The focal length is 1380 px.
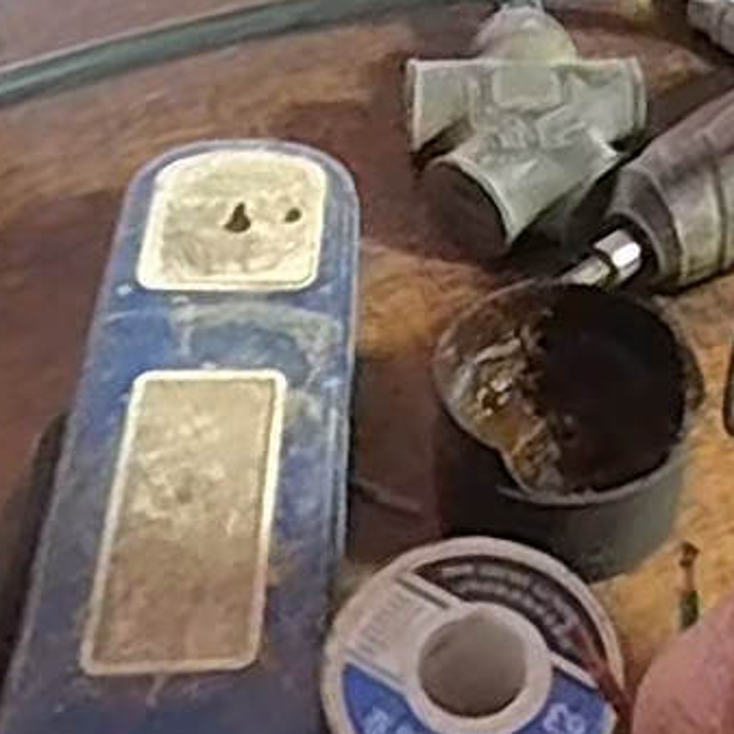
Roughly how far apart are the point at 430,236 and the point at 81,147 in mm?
112

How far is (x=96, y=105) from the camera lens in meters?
0.434

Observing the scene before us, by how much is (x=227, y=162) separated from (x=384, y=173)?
0.195 ft

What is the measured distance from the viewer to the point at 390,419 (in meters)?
0.345

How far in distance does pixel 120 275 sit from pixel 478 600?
0.130m

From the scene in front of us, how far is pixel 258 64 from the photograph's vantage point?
0.446 meters

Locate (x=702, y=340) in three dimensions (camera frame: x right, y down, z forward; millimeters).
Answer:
(89, -7, 362)

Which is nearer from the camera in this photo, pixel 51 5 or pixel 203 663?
pixel 203 663

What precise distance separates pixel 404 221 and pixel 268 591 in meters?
0.142

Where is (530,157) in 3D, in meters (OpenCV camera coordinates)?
(0.044, -0.056, 0.366)

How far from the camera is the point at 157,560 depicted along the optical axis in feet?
0.947

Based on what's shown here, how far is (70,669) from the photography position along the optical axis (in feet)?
0.897

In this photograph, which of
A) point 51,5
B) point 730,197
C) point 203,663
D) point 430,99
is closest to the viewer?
point 203,663

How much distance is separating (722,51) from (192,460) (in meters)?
0.238

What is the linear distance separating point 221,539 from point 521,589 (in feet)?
0.215

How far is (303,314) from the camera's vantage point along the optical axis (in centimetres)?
33.1

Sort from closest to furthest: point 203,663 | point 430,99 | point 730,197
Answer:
point 203,663, point 730,197, point 430,99

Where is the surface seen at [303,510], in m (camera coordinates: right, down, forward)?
(-0.013, 0.029, 0.296)

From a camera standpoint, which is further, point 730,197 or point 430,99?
point 430,99

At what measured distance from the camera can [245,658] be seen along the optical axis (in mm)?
274

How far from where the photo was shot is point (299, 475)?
30.1 centimetres

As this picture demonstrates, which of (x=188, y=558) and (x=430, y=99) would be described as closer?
(x=188, y=558)

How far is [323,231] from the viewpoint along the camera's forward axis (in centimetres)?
35.0
